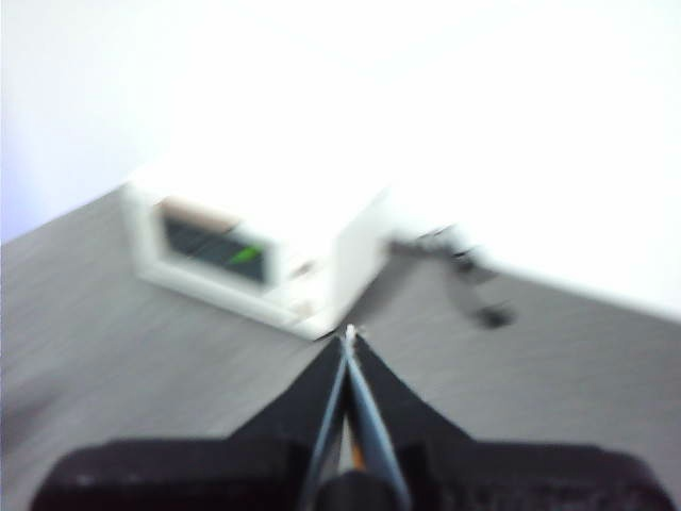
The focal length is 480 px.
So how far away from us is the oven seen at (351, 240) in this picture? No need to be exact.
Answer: 69 centimeters
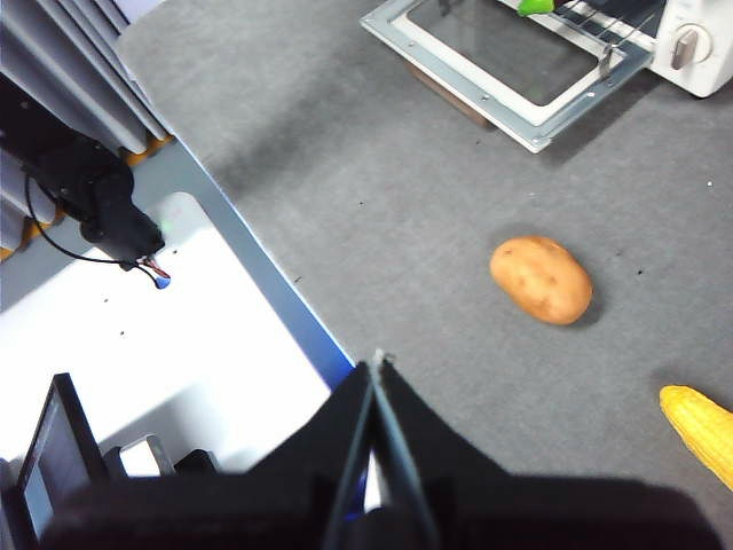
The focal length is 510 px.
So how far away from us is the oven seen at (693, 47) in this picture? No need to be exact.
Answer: 46 centimeters
